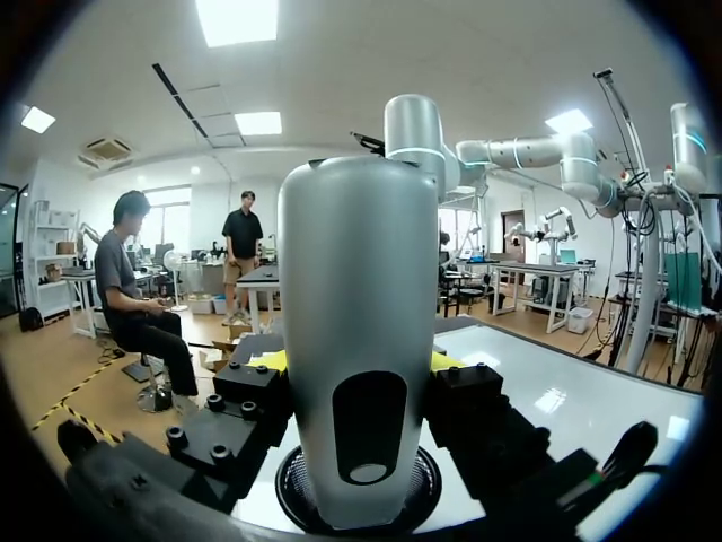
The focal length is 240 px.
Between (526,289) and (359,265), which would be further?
(526,289)

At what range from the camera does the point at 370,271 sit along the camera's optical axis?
0.068m

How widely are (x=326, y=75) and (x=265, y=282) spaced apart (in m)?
1.957

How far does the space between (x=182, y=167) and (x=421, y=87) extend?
4111mm

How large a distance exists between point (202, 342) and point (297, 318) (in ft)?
8.734

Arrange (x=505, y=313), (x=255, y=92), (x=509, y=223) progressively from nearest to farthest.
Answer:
1. (x=255, y=92)
2. (x=505, y=313)
3. (x=509, y=223)

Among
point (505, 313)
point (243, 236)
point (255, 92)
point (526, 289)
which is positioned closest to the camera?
point (255, 92)

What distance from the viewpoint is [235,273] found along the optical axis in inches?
113.92

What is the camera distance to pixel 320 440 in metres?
0.073

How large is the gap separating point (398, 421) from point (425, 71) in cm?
248.0

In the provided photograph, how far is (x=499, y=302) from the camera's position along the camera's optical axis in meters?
3.169

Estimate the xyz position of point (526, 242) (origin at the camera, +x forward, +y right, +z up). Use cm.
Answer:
(523.3, 440.0, 58.5)

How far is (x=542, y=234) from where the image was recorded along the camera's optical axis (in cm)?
258.7

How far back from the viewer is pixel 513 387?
0.280m

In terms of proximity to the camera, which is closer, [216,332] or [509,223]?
[216,332]

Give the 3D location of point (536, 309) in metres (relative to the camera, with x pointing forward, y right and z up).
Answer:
(3.102, 2.891, -0.754)

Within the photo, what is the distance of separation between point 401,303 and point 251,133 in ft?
11.787

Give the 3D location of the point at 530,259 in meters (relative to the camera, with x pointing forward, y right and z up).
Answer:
(5.079, 4.426, 0.132)

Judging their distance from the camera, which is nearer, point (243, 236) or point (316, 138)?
point (243, 236)

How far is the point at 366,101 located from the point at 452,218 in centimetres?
390.4

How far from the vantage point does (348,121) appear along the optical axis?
8.950ft

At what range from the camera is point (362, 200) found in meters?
0.066

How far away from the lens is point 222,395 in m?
0.065
